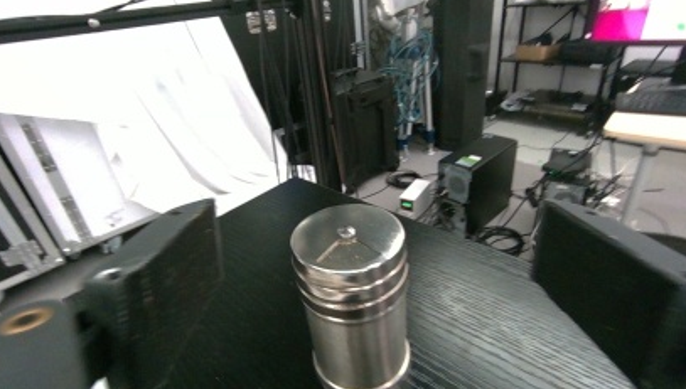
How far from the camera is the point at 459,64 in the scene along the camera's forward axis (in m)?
2.12

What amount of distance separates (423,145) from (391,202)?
0.70 m

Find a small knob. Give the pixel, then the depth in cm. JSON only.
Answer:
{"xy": [348, 231], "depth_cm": 13.2}

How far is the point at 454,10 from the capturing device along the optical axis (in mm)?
2019

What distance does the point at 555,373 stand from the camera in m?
0.16

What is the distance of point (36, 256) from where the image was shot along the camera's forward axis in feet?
4.89

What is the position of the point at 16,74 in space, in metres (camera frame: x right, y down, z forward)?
(-1.139, -0.417, 1.265)

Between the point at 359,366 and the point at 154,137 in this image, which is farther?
the point at 154,137

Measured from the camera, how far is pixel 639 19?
1116mm

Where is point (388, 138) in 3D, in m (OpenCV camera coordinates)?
(0.268, -0.326, 2.155)

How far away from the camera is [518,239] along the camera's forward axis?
4.988ft

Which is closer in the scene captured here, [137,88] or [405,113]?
[137,88]

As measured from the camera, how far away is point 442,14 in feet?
6.76

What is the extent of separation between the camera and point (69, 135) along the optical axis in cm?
144.6

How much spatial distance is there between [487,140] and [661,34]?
703 millimetres

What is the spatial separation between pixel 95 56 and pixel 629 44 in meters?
1.88

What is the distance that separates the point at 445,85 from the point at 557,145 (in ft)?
2.79

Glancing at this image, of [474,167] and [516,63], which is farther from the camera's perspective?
[516,63]
